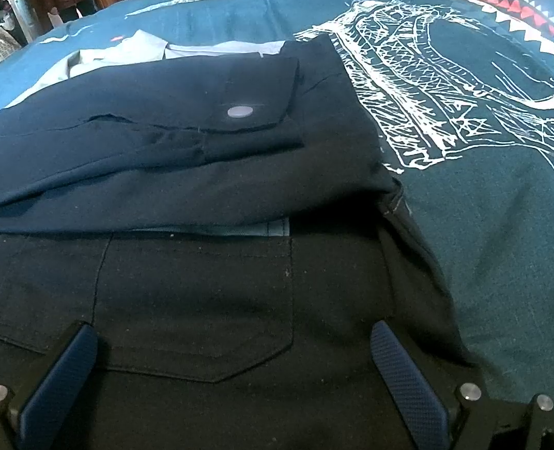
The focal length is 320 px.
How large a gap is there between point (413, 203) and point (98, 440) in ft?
0.48

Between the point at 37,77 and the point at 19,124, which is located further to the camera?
the point at 37,77

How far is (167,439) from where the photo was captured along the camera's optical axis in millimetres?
80

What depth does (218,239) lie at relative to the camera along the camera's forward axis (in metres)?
0.13

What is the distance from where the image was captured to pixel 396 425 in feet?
0.25

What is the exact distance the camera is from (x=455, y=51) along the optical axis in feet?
0.66

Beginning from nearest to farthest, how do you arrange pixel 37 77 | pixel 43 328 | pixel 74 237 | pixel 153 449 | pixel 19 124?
pixel 153 449 < pixel 43 328 < pixel 74 237 < pixel 19 124 < pixel 37 77

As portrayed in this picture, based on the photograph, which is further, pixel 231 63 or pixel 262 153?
pixel 231 63

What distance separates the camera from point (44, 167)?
15.5 cm

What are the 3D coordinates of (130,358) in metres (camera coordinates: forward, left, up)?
(0.098, 0.052, -0.049)

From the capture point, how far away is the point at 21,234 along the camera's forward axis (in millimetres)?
137

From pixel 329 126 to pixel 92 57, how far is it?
13.28 inches

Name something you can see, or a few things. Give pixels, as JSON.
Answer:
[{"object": "blue bedspread", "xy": [545, 230]}]

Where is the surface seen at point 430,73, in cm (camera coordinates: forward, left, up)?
(18.5, -11.1, 10.5)

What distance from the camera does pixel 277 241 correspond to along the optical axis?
0.12 m

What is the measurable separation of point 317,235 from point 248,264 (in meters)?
0.03

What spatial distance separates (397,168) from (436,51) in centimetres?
15.4

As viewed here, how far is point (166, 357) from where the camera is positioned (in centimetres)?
10.0
